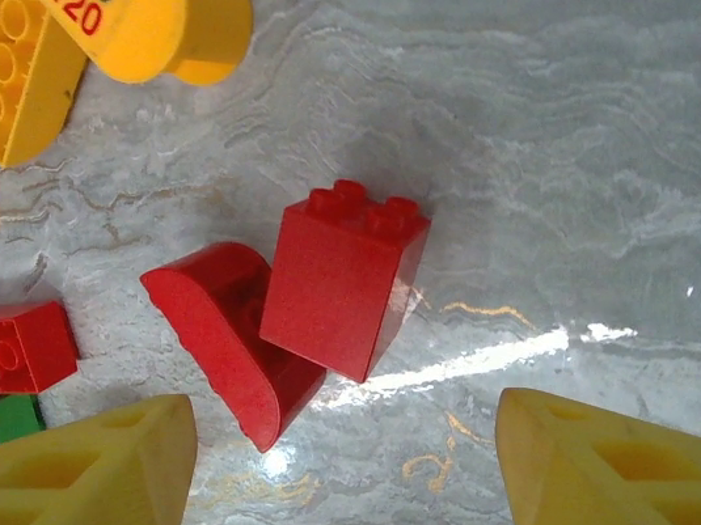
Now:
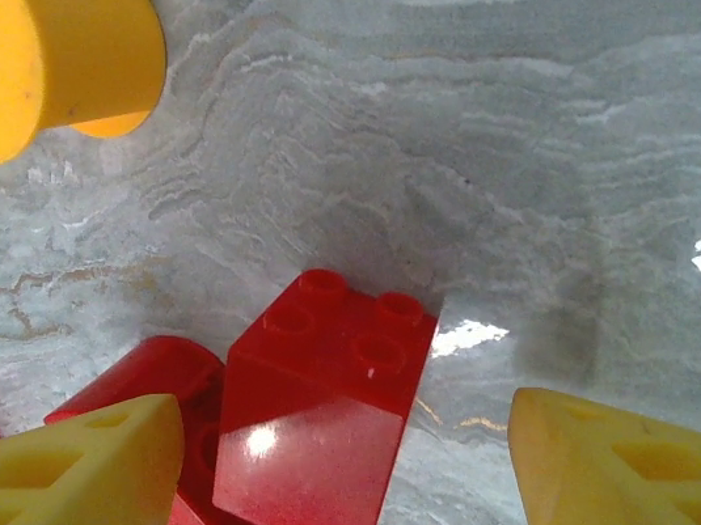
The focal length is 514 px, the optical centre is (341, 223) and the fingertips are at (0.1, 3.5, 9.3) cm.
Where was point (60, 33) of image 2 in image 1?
out of view
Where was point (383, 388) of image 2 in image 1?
[387, 238]
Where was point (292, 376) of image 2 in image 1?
[325, 227]
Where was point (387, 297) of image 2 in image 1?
[395, 199]
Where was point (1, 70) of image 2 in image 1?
[157, 17]
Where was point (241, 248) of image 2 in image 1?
[291, 169]
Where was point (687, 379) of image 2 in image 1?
[606, 264]
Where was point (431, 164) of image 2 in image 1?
[431, 104]
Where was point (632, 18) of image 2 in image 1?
[564, 5]
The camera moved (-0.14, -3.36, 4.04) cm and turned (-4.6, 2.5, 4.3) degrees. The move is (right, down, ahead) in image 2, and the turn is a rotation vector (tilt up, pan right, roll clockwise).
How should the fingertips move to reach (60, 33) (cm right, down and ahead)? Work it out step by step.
In image 1: out of view, so can't triangulate
Estimated depth: about 8.2 cm
Right of the camera = (x - centre x) * depth / focal length = (60 - 341) * 8.2 / 514 = -4.5 cm
Down from the camera = (y - centre y) * depth / focal length = (33 - 223) * 8.2 / 514 = -3.0 cm
From the fingertips = (right, down, depth) - fingertips = (-4.5, -3.0, 8.2) - (0.1, 3.5, 9.3) = (-4.6, -6.5, -1.1) cm
Would closing now pinch that exact spot? no
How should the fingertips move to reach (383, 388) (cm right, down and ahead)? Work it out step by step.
In image 1: (387, 238)
Lens distortion: small
Without the rotation = (387, 238) rotated by (4.6, -2.5, -4.3) degrees = (364, 194)
Shift in y = 194 - 388 = -194 px
Pixels from centre = 194 - 223 = -29 px
Depth = (focal length * move down - pixels from centre * move ahead) / shift = (514 * (-3.36) - (-29) * 4.04) / (-194) = (-1727.04 - (-117.16)) / (-194) = -1609.88 / (-194) = 8.3 cm
Right of the camera = (x - centre x) * depth / focal length = (383 - 341) * 8.3 / 514 = 0.7 cm
Down from the camera = (y - centre y) * depth / focal length = (388 - 223) * 8.3 / 514 = 2.7 cm
From the fingertips = (right, down, depth) - fingertips = (0.7, 2.7, 8.3) - (0.1, 3.5, 9.3) = (0.6, -0.8, -1.0) cm
Would closing now pinch that exact spot? maybe
